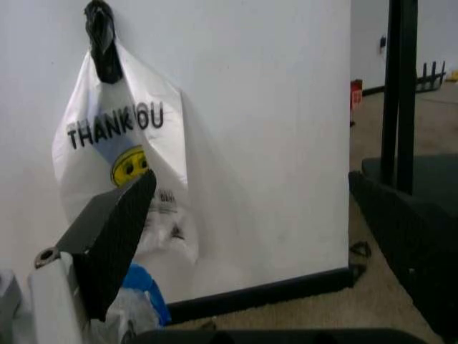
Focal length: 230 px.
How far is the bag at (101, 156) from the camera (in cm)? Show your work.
Actual size ≈ 28.4 cm
Edges: (53, 162), (185, 146)
Size in pixels = √((185 − 53)² + (162 − 146)²) = 133 px
Depth = focal length × actual size ÷ size in pixels = 230 × 28.4 ÷ 133 = 49.1 cm
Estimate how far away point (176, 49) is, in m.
0.485
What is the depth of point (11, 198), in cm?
55.3
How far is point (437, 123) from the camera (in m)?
1.604
